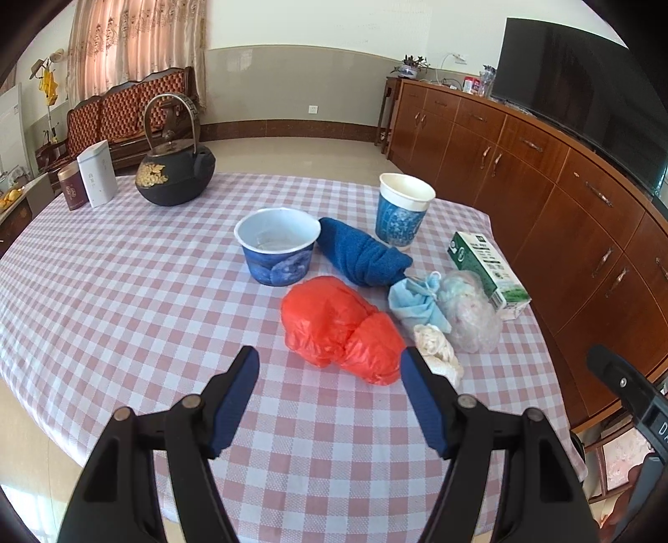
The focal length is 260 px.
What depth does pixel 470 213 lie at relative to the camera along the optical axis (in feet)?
1.44

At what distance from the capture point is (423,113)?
136.2cm

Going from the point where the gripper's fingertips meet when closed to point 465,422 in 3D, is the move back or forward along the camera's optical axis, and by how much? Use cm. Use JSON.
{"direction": "back", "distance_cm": 6.6}

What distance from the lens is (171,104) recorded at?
128.1cm

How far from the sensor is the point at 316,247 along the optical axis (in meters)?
0.31

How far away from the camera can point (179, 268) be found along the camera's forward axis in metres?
0.26

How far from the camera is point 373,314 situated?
0.631 feet

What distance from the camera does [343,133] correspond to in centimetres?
225.2

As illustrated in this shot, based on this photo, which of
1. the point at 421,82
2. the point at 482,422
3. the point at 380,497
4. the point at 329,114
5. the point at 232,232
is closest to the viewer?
the point at 482,422

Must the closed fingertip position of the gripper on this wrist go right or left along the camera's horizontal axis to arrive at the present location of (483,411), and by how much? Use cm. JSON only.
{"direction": "right", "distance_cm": 5.3}

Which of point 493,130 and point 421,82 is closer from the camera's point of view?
point 493,130

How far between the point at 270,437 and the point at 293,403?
33 mm

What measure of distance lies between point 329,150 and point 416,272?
6.800 ft

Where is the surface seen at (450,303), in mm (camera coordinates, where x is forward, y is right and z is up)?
(216, 114, -17)

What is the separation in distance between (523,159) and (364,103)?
1.84 m

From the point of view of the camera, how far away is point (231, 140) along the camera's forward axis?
2087mm

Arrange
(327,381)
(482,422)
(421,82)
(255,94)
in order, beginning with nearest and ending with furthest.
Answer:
(482,422), (327,381), (421,82), (255,94)

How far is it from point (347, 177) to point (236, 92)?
4.709ft

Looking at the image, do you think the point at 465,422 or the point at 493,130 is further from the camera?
the point at 493,130

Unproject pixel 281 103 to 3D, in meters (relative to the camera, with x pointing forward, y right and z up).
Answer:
(1.933, -0.425, 1.703)

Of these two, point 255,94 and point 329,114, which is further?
point 329,114

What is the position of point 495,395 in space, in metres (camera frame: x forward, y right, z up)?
(0.187, 0.161, -0.106)

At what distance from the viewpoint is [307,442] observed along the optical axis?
0.518 ft

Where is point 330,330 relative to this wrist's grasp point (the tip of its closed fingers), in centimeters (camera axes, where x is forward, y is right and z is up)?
(4.4, 0.3, 0.3)

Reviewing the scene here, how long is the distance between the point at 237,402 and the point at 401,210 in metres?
0.25

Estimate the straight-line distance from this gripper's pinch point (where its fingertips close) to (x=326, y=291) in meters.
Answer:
0.06

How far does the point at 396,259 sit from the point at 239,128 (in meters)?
2.51
